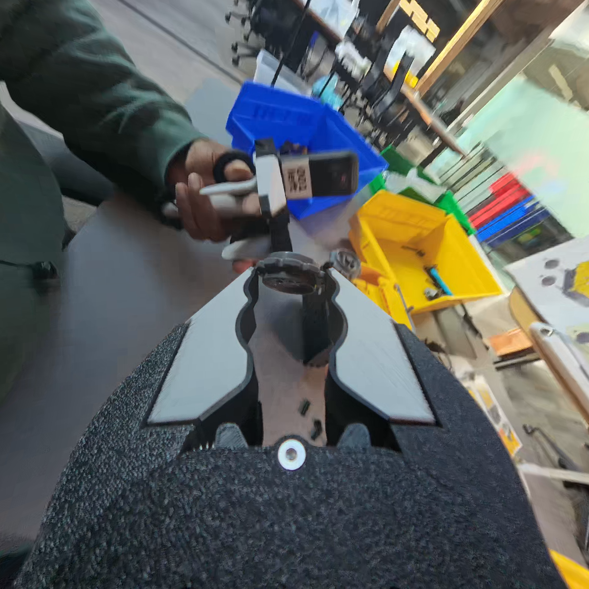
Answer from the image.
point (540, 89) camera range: 4028 mm.
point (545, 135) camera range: 3771 mm.
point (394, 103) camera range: 3260 mm.
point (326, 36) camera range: 2114 mm.
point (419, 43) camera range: 4011 mm.
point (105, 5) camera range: 1825 mm.
